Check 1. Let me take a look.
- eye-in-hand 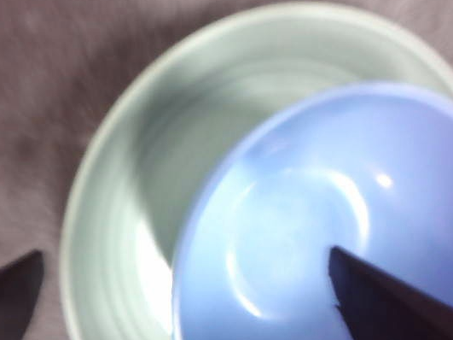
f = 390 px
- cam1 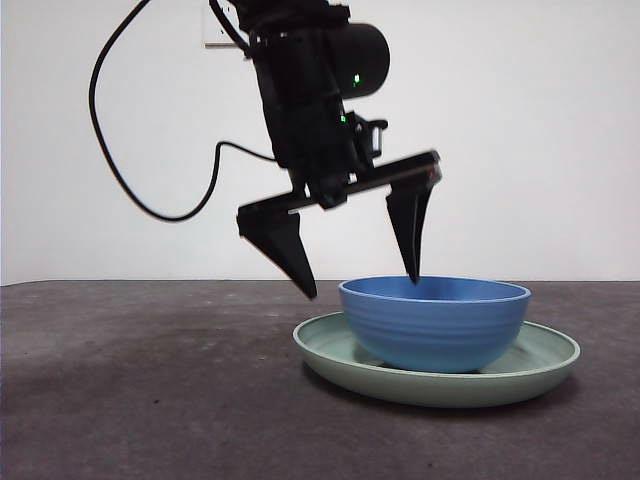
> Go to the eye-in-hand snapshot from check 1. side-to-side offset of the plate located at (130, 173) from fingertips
Left 2.5cm.
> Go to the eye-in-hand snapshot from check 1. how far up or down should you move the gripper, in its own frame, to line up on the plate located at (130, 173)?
Up 1.2cm.
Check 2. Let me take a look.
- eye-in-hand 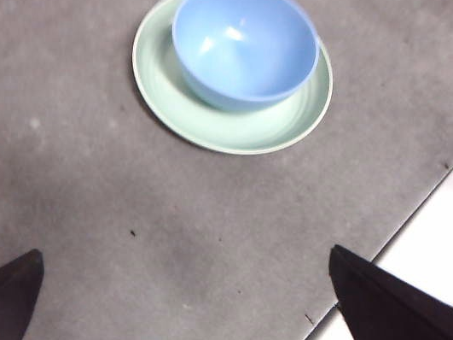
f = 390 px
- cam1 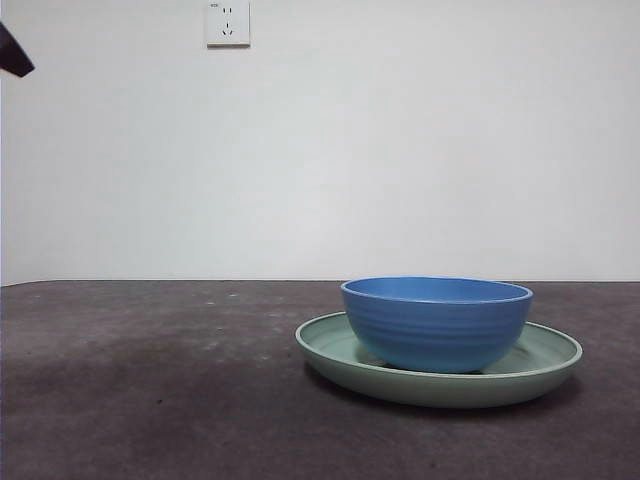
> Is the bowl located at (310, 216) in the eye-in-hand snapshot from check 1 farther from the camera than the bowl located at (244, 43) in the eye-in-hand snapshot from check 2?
No.
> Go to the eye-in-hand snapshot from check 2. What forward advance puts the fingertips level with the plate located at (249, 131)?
25.7cm.
